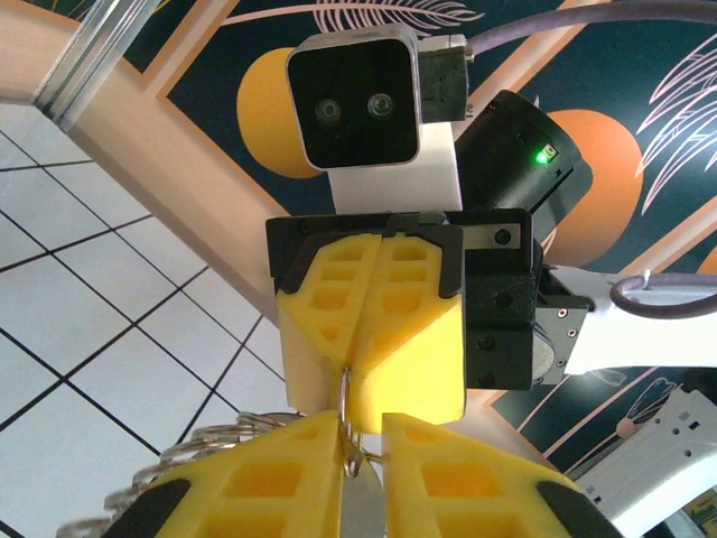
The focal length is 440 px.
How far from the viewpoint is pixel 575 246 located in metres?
0.663

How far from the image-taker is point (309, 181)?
2.154ft

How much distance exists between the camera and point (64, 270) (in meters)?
0.407

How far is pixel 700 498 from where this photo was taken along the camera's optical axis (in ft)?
1.237

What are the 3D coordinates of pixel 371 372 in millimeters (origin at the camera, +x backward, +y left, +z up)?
(-95, -3, -22)

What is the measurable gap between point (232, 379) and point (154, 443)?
132 mm

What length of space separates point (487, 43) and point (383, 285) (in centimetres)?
13.1

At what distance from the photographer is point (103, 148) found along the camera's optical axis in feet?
2.155

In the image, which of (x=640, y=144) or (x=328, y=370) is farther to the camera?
(x=640, y=144)

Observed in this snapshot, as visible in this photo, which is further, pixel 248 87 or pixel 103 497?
pixel 248 87

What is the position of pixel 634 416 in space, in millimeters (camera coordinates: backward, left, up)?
(-733, -465, -242)

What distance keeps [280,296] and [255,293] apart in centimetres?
59.8

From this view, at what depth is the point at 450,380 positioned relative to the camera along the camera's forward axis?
0.111 metres

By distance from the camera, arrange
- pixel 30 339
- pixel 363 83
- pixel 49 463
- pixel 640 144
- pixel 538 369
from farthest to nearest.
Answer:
pixel 640 144 → pixel 30 339 → pixel 49 463 → pixel 538 369 → pixel 363 83

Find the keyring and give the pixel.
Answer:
(343, 401)

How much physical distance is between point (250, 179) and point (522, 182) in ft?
1.670

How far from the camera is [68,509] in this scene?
27.3 centimetres

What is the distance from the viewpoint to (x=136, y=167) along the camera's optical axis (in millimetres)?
664
